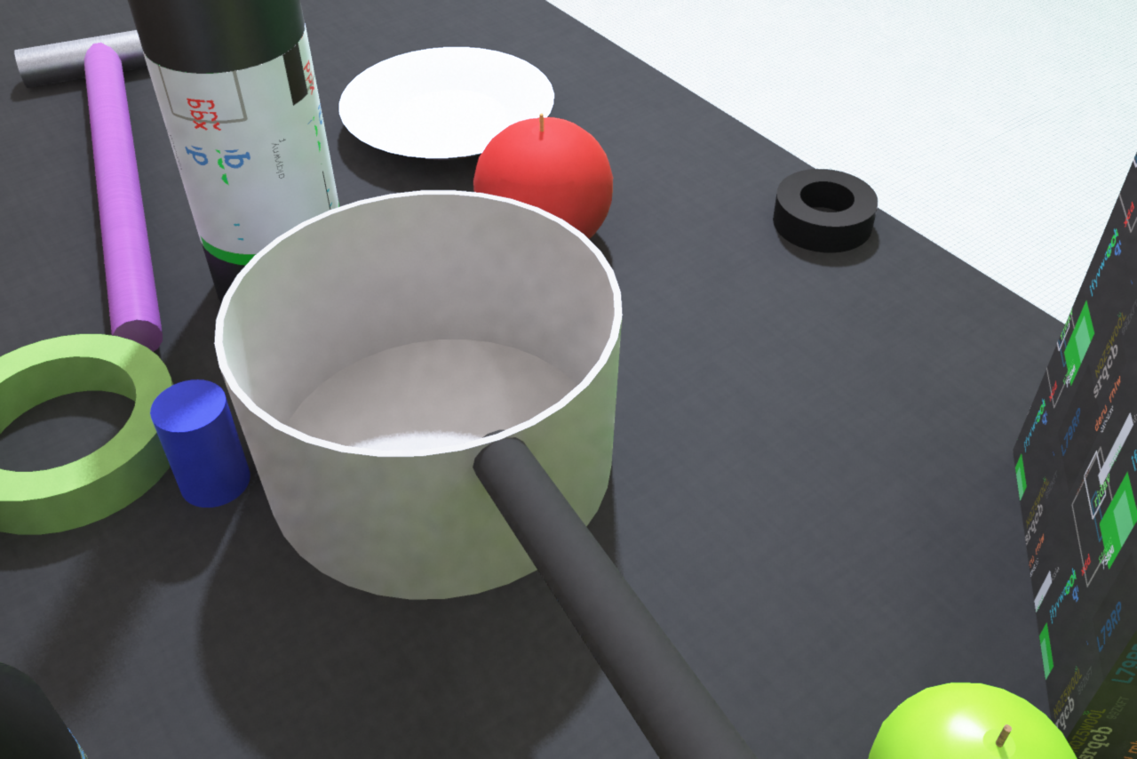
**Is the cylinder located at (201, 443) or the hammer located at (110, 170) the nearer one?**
the cylinder

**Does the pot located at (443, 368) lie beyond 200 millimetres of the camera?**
yes

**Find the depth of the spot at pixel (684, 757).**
289 millimetres

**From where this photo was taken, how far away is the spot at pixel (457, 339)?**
579 millimetres

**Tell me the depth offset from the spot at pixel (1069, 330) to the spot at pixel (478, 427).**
74 millimetres

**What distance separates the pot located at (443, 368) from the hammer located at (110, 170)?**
263 millimetres

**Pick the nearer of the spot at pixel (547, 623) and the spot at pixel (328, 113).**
the spot at pixel (547, 623)

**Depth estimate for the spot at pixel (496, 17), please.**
854 millimetres

